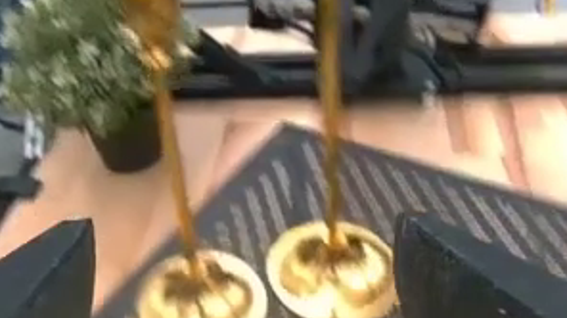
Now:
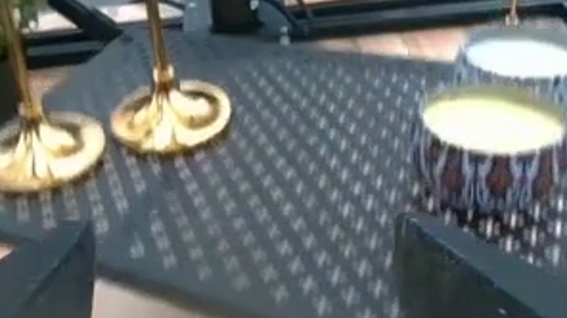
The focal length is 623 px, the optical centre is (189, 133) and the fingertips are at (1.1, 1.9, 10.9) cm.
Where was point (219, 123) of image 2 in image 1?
[388, 300]
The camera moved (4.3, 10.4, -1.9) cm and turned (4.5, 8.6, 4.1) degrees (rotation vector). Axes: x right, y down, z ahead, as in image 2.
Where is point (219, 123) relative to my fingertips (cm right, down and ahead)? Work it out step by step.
Match in image 1: (388, 300)
Lens distortion: small
With the camera's turn undone = (388, 300) rotated by (-4.5, -8.6, -4.1) degrees = (305, 335)
Disparity in y = 335 − 123 = 212 px
Pixels from centre = 335 − 133 = 202 px
Depth = (focal length × move down − pixels from centre × move ahead) ÷ disparity = (623 × 10.4 − 202 × (-1.9)) ÷ 212 = (6479.2 − (-383.8)) ÷ 212 = 6863 ÷ 212 = 32.4 cm
Right of the camera = (x − centre x) × depth ÷ focal length = (219 − 189) × 32.4 ÷ 623 = 1.6 cm
Down from the camera = (y − centre y) × depth ÷ focal length = (123 − 133) × 32.4 ÷ 623 = -0.5 cm
From the fingertips = (right, down, depth) − fingertips = (1.6, -0.5, 32.4) − (1.1, 1.9, 10.9) = (0.5, -2.4, 21.5) cm
Between the fingers? no
